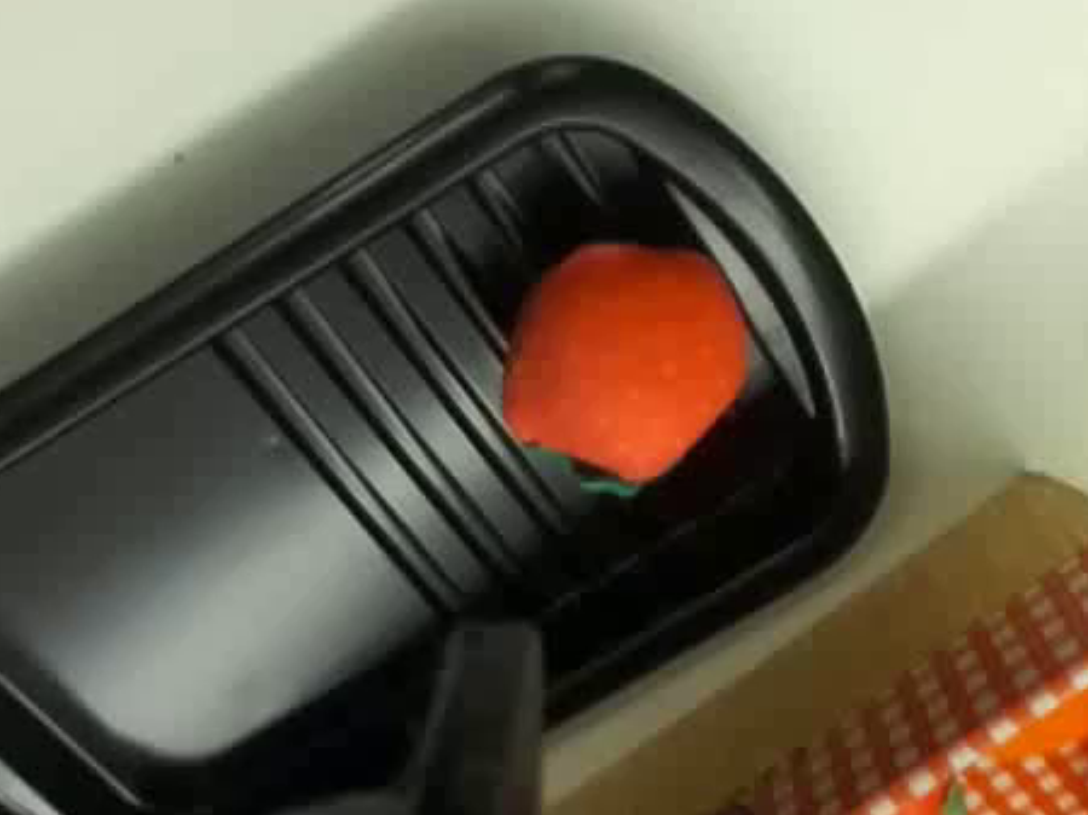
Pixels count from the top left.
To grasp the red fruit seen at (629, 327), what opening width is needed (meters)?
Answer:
About 0.051 m, judging by the image.
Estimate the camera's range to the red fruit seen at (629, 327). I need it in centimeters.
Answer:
I'd say 38.2 cm.
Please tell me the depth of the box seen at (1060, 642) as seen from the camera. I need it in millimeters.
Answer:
That's 392 mm.
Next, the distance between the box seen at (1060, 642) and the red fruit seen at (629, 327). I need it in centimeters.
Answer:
Around 11.8 cm, point to point.
